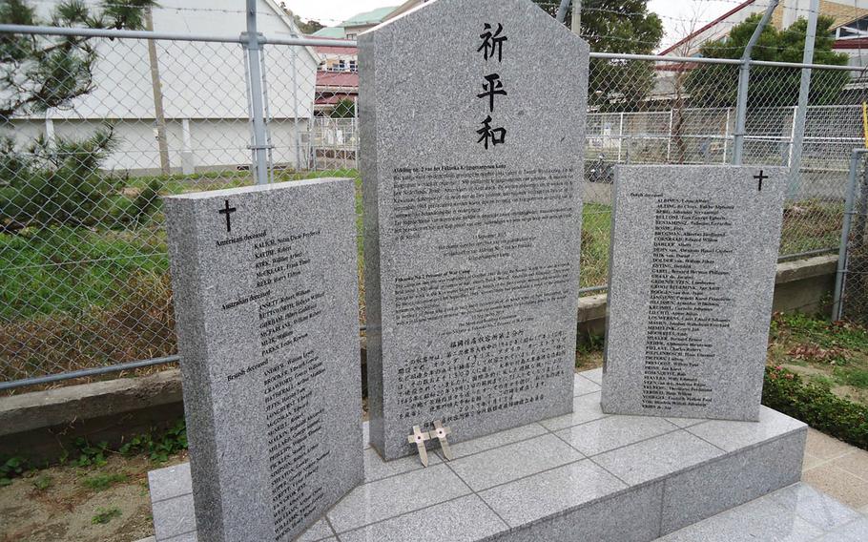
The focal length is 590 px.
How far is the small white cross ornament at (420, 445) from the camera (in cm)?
320.7
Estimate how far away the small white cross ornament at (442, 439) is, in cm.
326.6
